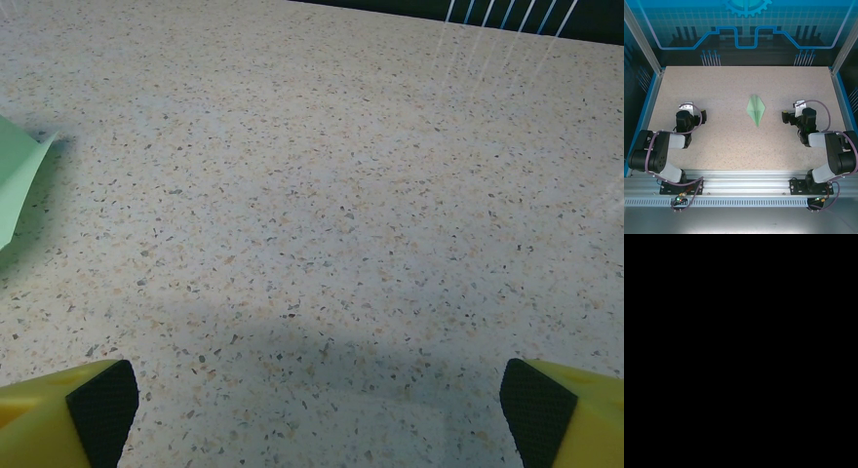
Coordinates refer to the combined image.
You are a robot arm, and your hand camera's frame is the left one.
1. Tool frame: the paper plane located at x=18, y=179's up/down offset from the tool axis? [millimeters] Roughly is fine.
Roughly 5 millimetres up.
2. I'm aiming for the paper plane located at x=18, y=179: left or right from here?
Pretty sure it's left.
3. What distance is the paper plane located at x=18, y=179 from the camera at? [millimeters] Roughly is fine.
It's about 220 millimetres away.
